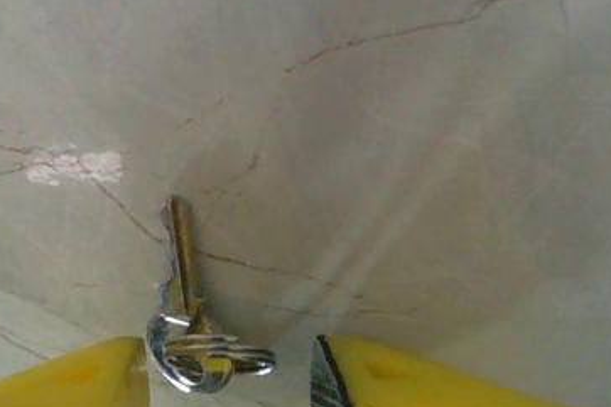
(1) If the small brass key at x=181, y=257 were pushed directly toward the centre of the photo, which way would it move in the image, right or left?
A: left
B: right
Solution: B
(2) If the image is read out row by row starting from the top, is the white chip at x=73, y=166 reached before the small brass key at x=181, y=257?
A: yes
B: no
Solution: A
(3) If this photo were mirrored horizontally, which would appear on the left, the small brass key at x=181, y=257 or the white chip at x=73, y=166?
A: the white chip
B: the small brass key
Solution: B
